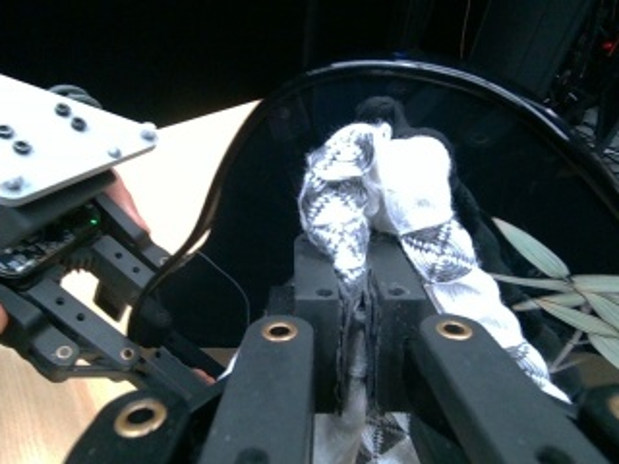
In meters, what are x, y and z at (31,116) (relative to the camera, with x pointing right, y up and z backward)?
(-0.086, 0.036, -0.129)

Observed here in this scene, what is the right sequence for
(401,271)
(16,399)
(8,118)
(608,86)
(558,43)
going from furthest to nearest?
(608,86), (558,43), (16,399), (8,118), (401,271)

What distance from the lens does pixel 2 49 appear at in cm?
89.6

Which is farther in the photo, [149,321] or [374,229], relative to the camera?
[149,321]

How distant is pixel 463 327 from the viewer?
0.224 feet

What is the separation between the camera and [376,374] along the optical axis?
0.254 ft

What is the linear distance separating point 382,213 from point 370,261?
0.037ft

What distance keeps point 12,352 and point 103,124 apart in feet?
0.772

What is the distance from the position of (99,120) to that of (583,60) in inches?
76.14

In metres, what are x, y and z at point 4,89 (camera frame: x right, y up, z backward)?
(-0.094, 0.044, -0.128)

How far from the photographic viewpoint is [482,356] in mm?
62

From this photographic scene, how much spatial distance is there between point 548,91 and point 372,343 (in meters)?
1.708

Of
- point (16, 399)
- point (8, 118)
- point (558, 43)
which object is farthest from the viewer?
point (558, 43)

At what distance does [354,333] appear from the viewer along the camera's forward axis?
8.5 centimetres

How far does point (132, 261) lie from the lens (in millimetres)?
182

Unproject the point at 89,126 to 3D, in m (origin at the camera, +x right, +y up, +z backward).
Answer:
(-0.074, 0.036, -0.141)

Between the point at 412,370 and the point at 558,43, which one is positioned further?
the point at 558,43

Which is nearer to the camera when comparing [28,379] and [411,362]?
[411,362]

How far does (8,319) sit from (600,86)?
2116 millimetres

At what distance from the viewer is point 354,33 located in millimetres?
1429

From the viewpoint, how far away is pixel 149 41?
3.500 feet

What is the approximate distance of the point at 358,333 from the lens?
8.5 cm

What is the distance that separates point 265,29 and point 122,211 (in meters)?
1.209
